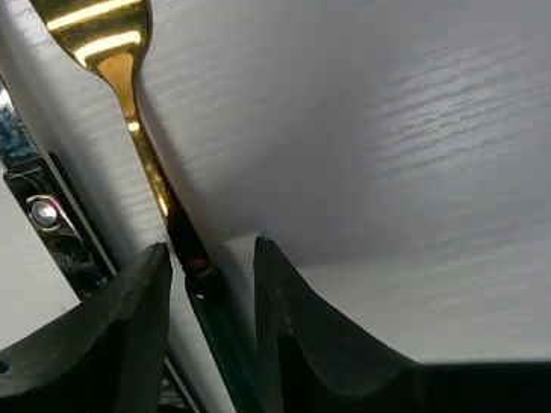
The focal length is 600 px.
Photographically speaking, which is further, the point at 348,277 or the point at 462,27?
the point at 348,277

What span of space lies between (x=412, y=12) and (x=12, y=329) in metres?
0.139

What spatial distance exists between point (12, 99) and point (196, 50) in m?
0.045

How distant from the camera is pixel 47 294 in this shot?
0.163 m

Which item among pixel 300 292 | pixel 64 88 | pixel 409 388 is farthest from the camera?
pixel 64 88

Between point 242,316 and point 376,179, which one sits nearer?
point 376,179

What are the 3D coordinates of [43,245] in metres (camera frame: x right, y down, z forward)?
(-0.061, 0.010, 0.155)

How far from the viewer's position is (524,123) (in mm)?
125

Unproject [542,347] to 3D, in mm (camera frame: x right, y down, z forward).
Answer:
(66, 35, 155)

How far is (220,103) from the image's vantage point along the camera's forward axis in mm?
129

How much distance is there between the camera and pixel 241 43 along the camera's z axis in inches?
4.77

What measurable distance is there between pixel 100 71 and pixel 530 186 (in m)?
0.096

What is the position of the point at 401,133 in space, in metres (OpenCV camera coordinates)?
(0.027, -0.016, 0.129)

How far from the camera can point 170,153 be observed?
0.137 m

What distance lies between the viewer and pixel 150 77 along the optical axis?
0.127 meters

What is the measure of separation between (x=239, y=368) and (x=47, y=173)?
7.4cm

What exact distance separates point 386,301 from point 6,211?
0.326ft

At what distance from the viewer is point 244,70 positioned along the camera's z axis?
0.124m

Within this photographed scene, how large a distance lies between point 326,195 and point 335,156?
10 mm

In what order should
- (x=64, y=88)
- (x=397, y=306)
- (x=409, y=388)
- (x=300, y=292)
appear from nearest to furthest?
(x=409, y=388) → (x=300, y=292) → (x=64, y=88) → (x=397, y=306)

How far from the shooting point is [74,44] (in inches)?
4.82

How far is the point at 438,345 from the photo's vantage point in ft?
0.520
